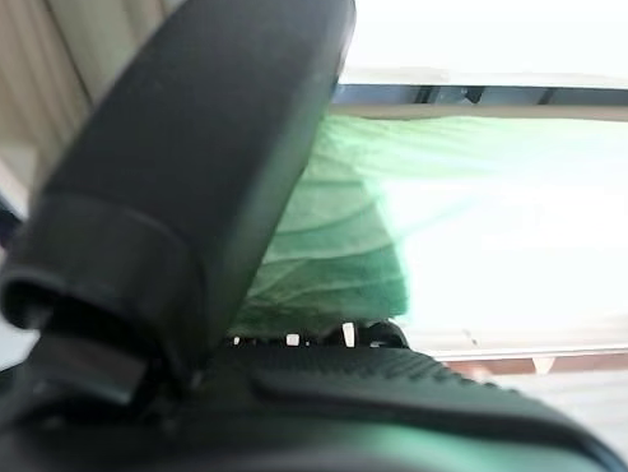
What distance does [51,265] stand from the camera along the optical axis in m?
0.046

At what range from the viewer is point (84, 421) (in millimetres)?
48

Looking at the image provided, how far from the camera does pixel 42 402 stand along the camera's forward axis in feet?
0.155

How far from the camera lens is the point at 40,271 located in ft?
0.150

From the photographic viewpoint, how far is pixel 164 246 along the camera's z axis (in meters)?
0.049

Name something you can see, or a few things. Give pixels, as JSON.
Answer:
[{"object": "green leaf", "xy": [350, 223]}]
